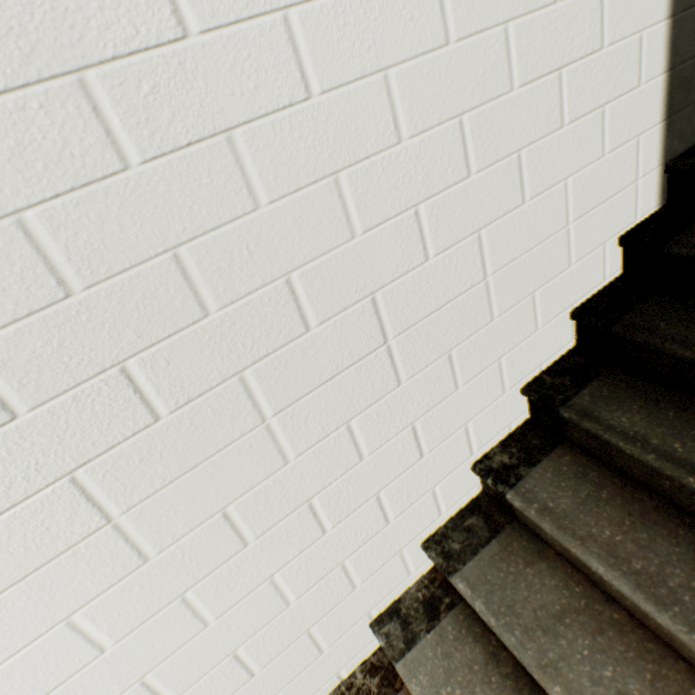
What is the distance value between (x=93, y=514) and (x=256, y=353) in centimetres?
50

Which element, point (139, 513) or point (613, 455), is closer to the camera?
point (139, 513)

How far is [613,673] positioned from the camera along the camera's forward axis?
4.31 ft

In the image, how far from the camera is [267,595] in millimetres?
1435

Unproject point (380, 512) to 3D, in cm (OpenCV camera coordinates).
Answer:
(11, 54, 157)

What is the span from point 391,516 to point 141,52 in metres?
1.48

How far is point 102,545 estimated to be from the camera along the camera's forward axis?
1.09m

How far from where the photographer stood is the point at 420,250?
4.06 feet

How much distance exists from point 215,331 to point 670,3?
178 centimetres

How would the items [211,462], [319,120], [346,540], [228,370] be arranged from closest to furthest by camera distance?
1. [319,120]
2. [228,370]
3. [211,462]
4. [346,540]

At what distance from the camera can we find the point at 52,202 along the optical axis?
775mm

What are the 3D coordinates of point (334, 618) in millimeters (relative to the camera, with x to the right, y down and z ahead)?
(-45, 924, 1653)

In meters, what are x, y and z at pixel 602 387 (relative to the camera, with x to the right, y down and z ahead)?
(0.91, 0.14, 1.62)

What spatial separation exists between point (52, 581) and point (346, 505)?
771 millimetres

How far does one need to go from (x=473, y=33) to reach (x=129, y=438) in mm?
1265

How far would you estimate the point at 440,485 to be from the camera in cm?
170

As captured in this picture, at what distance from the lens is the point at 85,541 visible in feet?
3.47

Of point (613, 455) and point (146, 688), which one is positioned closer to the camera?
point (146, 688)

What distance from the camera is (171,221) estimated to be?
2.90 feet

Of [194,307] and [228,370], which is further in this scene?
[228,370]

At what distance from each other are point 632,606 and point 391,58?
163cm

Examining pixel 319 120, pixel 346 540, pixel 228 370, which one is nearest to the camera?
pixel 319 120

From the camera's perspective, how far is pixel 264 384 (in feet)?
3.75
